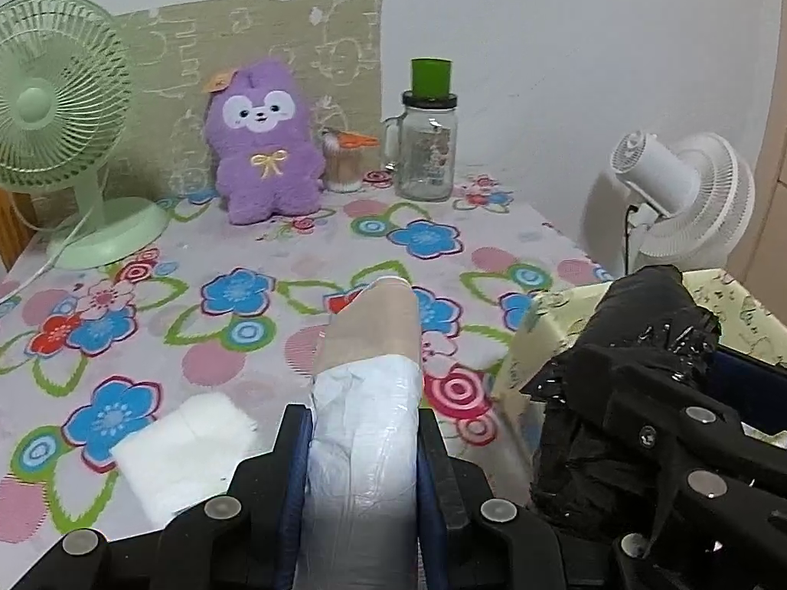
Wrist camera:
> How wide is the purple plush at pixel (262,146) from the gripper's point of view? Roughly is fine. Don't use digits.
Fourteen centimetres
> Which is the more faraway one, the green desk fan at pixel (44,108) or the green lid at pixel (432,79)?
The green lid
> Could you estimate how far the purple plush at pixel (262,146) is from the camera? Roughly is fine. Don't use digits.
Fifty-five centimetres
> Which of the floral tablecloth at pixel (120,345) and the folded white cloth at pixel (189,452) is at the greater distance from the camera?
The floral tablecloth
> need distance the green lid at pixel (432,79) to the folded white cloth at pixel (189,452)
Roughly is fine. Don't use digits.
Fifty centimetres
